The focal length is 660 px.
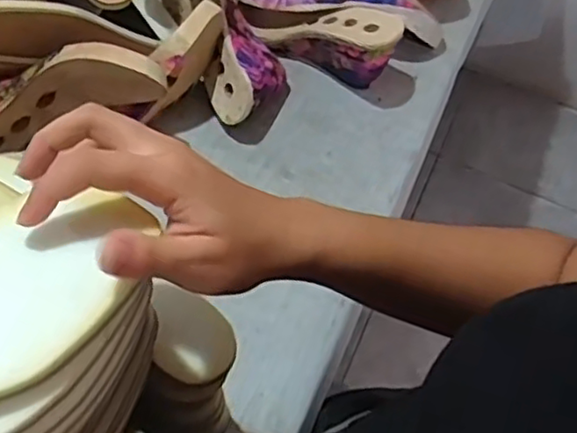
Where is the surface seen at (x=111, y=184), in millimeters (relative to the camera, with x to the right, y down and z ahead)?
(-77, -15, 284)

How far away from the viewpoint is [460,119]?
5.638ft

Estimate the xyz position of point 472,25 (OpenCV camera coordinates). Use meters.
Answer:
(0.232, -0.243, 0.831)

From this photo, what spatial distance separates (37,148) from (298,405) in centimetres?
34.5

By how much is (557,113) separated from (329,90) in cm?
119.9

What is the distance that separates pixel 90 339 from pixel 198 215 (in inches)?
2.71

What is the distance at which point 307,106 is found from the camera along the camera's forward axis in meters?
0.748

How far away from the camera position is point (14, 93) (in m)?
0.595

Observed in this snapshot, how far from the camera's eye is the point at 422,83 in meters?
0.762

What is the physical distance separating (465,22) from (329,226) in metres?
0.580

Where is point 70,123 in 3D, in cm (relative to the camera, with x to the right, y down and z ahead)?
(-10.3, -4.4, 30.1)

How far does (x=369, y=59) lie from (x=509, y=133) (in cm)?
115.7

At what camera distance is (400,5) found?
725mm

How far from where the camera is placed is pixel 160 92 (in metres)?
0.614

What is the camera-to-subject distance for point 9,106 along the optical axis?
0.600 meters

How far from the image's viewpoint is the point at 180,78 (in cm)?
66.6

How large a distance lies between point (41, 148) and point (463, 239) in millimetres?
236

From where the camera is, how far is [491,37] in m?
1.530
